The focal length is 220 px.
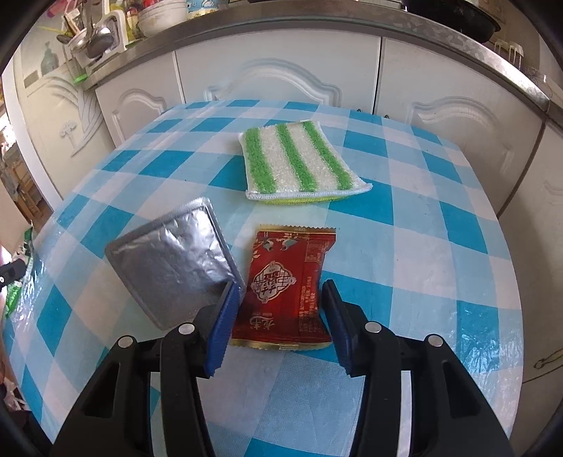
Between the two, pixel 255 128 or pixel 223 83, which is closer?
pixel 255 128

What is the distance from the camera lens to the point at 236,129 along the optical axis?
0.907 ft

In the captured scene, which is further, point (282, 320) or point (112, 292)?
point (112, 292)

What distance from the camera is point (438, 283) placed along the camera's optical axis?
0.128 meters

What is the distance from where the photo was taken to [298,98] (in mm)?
352

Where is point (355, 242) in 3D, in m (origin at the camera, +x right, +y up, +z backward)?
(0.053, -0.007, -0.152)

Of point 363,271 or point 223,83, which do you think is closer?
point 363,271

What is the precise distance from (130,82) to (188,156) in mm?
453

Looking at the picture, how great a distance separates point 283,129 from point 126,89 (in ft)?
1.821

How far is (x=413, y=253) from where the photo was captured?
0.474ft

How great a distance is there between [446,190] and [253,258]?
22.6 centimetres

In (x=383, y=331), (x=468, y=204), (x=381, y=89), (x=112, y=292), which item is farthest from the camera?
(x=381, y=89)

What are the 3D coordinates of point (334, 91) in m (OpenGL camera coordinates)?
(0.093, 0.255, -0.324)

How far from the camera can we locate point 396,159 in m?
0.228

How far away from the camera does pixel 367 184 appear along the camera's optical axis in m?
0.166

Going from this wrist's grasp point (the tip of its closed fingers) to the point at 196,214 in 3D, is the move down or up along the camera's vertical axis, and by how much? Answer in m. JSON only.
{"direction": "up", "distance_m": 0.046}

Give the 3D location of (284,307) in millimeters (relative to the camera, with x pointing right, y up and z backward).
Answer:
(1, -38, -107)

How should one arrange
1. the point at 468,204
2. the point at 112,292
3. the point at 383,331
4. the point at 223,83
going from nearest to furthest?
the point at 383,331, the point at 112,292, the point at 468,204, the point at 223,83

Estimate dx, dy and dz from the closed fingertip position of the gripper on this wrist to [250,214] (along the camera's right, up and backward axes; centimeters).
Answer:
(-2.7, 5.1, -4.2)

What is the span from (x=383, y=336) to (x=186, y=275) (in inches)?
3.83

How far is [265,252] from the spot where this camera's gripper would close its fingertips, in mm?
28

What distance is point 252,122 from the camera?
0.291m

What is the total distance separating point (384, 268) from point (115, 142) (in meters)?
0.866

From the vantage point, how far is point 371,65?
263 mm

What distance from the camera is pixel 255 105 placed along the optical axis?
0.344 meters

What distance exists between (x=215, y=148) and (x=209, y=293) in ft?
0.644

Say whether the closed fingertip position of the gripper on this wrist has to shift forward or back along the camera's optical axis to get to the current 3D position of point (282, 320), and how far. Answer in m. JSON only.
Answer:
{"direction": "back", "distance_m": 0.025}
